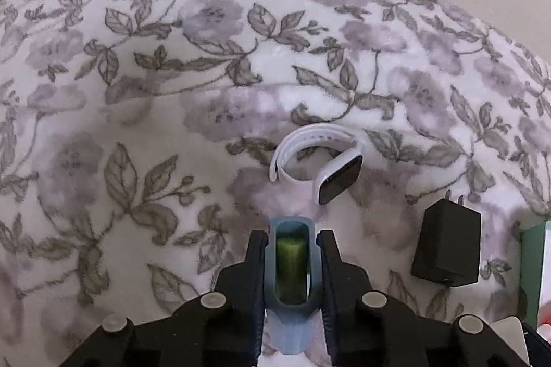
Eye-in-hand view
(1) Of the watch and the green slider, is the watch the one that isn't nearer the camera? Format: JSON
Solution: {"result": "yes"}
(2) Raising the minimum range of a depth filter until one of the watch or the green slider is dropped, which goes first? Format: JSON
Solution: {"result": "the green slider"}
